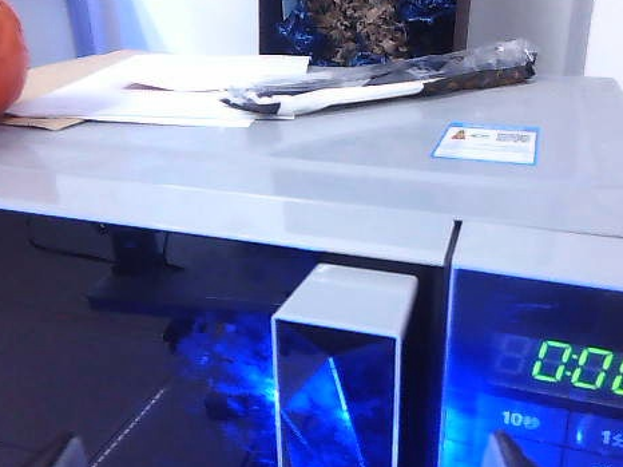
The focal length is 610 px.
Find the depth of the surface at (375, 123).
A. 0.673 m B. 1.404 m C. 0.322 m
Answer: C. 0.322 m
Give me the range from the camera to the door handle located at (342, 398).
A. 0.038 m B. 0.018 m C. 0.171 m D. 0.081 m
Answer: C. 0.171 m
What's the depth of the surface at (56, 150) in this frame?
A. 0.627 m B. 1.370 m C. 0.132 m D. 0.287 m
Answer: D. 0.287 m
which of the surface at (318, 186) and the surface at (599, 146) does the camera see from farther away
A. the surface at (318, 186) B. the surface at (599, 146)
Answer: B. the surface at (599, 146)
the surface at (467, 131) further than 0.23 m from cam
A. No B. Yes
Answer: B. Yes
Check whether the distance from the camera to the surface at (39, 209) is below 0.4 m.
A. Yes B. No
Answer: A. Yes
